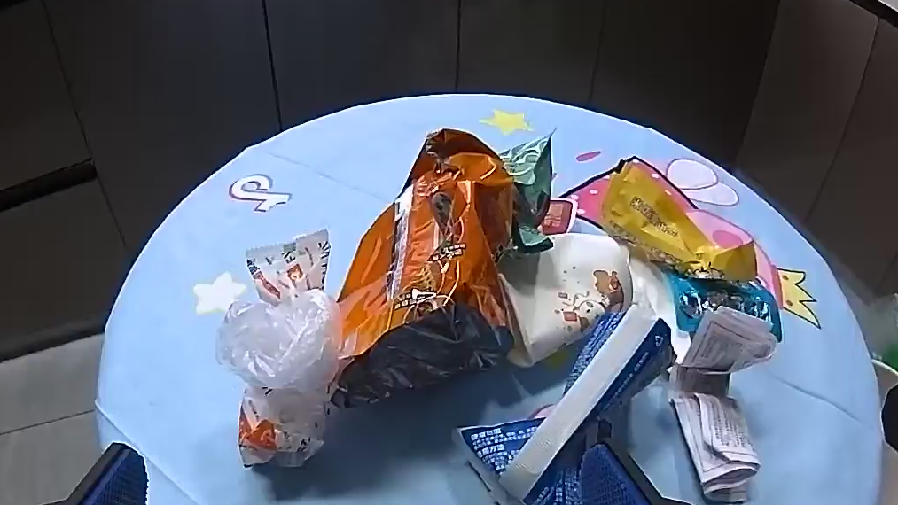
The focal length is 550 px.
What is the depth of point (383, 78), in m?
0.900
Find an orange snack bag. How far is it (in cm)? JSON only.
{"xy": [423, 299], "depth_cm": 21.3}
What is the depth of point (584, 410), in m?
0.207
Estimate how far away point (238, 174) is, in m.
0.450
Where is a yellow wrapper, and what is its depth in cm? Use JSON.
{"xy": [644, 212], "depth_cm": 32.0}
